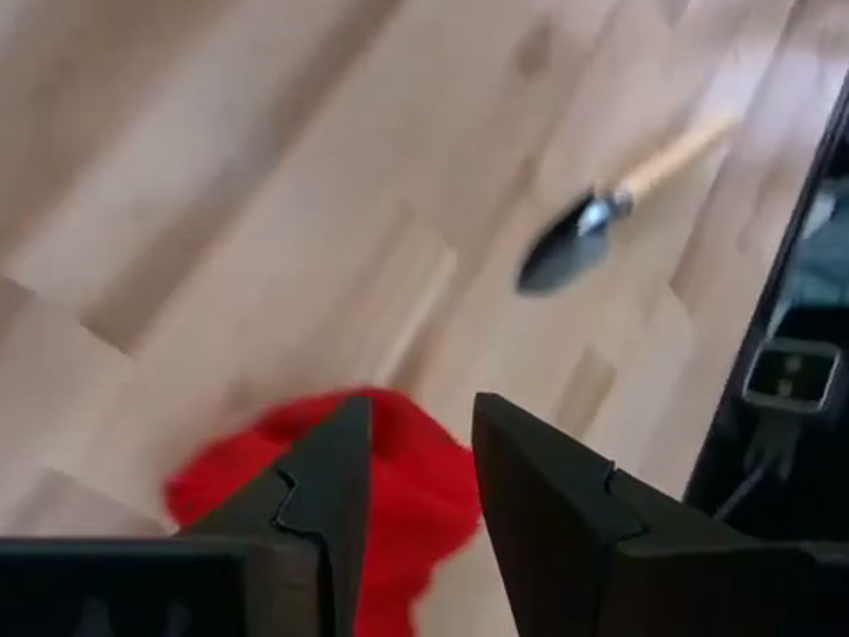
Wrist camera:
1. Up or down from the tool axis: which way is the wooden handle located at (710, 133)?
up
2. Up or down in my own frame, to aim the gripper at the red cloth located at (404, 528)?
down
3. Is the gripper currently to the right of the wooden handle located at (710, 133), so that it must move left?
no
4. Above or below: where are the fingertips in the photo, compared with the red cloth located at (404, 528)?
above
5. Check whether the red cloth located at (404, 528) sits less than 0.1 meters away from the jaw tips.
yes
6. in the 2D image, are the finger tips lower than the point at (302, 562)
no
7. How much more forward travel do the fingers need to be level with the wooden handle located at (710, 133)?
246 millimeters
